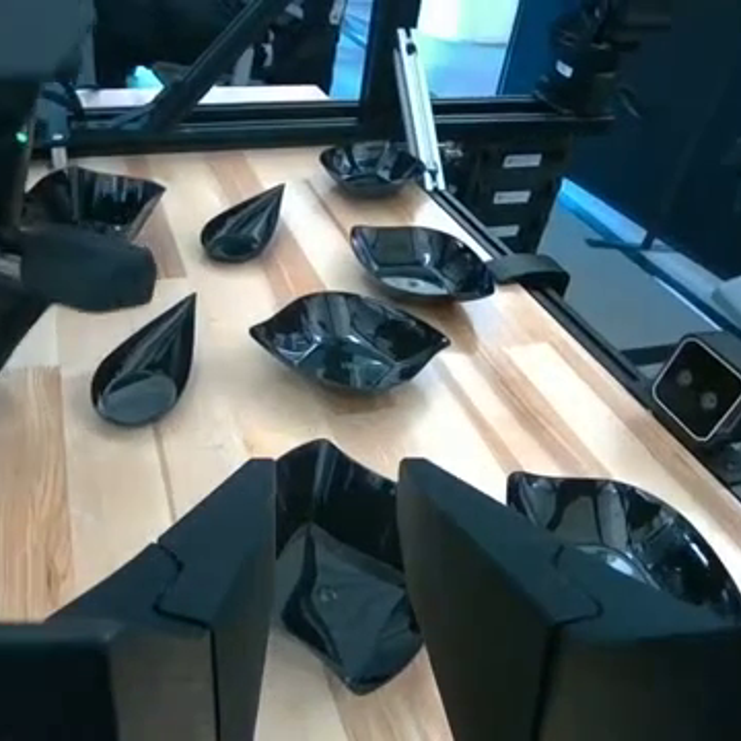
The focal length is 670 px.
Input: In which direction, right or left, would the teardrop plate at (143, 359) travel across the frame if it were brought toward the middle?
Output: right
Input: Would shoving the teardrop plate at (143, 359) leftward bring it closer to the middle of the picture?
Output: no
